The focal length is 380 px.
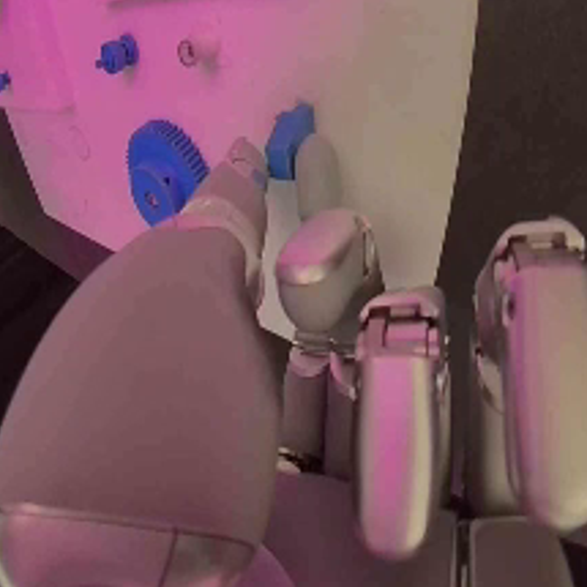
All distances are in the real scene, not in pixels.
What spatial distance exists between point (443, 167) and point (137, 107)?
0.560 feet

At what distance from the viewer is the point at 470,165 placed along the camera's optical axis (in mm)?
134

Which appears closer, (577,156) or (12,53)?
(577,156)

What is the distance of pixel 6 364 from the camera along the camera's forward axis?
1.938ft

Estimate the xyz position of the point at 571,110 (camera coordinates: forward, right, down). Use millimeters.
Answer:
(103, 98, -48)

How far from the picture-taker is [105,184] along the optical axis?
0.851 feet

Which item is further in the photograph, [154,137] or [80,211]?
[80,211]

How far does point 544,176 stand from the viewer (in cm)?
12.1

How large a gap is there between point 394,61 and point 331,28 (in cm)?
2.6

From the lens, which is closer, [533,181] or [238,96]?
[533,181]

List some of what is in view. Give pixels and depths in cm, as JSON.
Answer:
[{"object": "gear", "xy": [165, 170], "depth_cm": 19.3}]

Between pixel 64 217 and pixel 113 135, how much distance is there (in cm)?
15.7

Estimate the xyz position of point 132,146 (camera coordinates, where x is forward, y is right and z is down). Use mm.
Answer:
(200, -95, -70)

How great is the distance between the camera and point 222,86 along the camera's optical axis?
0.163 m

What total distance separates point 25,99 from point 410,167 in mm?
280

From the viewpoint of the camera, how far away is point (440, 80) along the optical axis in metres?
0.120

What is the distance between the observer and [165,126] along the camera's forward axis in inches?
7.46

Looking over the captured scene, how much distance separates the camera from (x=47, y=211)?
34.9 centimetres
